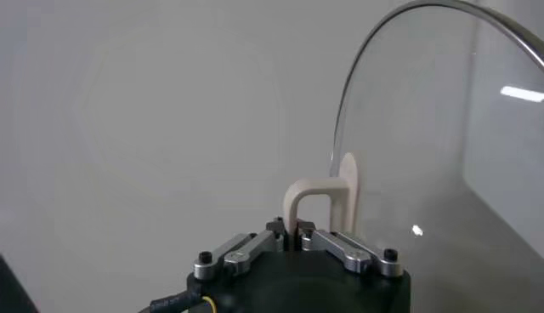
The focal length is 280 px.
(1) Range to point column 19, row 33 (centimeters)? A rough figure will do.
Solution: 64cm
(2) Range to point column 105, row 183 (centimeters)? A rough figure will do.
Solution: 75cm
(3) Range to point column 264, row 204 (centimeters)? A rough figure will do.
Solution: 71cm
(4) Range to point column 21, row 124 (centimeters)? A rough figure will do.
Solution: 72cm
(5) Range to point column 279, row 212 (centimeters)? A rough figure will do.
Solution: 71cm
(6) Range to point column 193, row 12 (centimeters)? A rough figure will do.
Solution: 56cm
